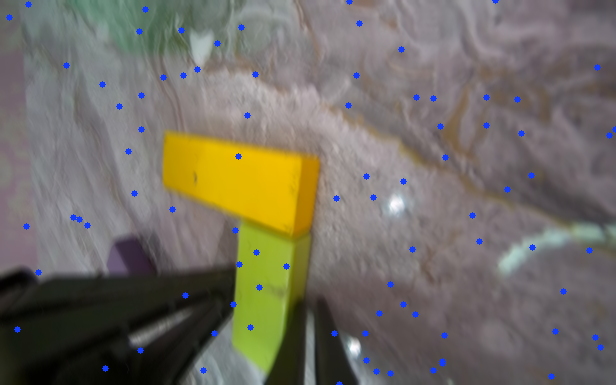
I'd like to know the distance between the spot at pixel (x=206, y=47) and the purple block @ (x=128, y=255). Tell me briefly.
6.0 inches
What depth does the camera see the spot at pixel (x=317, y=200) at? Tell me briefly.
About 3.7 inches from the camera.
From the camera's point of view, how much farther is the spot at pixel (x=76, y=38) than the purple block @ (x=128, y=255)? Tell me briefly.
1.5 inches, approximately.
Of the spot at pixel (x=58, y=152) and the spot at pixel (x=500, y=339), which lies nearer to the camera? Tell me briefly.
The spot at pixel (x=500, y=339) is nearer the lens.
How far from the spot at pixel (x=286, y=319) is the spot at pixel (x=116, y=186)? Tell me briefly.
Straight line: 7.6 inches.
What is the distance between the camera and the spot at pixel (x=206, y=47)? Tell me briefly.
Roughly 4.7 inches from the viewpoint.
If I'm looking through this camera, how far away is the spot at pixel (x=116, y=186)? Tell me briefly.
About 7.4 inches.
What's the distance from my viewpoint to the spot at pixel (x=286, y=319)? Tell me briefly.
Its depth is about 3.6 inches.
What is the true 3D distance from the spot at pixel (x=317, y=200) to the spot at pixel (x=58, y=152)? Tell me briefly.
13.4 inches or so.
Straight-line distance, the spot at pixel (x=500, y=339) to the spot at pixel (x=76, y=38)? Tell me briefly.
My estimate is 13.9 inches.
